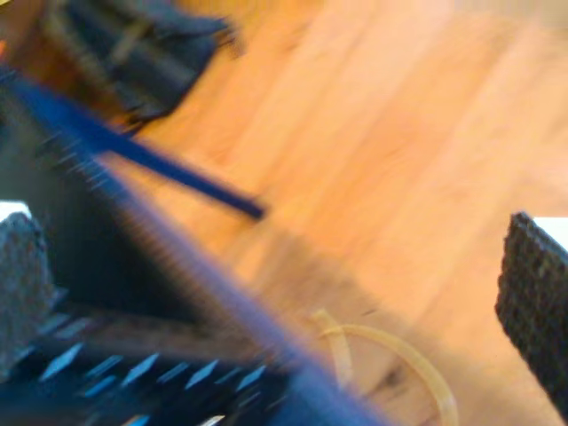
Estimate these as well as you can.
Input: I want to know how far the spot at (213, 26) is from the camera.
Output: About 70.2 cm
